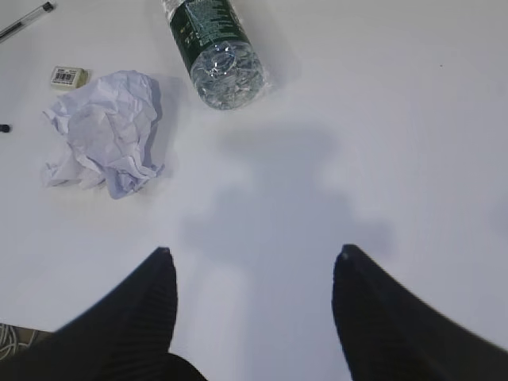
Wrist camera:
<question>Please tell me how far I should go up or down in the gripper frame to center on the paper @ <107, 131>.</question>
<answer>Shift 2.5 centimetres down.</answer>
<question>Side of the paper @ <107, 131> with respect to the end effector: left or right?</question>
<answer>Left, as far as I can tell.</answer>
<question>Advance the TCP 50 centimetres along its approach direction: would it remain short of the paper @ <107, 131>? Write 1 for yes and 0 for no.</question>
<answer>0</answer>
